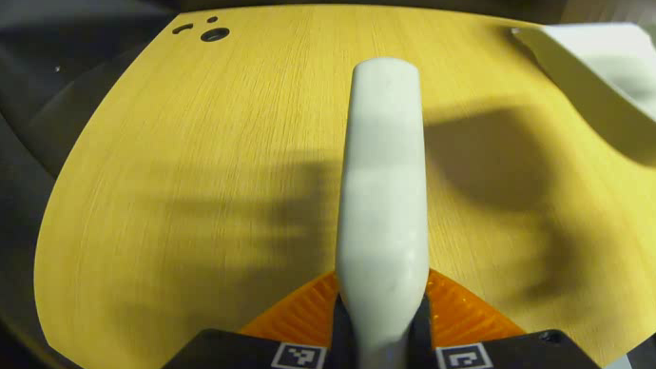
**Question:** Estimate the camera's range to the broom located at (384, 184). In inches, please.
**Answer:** 4.6 in

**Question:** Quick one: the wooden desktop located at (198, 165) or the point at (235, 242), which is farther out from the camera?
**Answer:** The wooden desktop located at (198, 165)

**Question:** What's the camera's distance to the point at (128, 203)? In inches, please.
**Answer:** 11.0 in

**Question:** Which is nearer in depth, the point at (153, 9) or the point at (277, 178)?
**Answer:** The point at (277, 178)

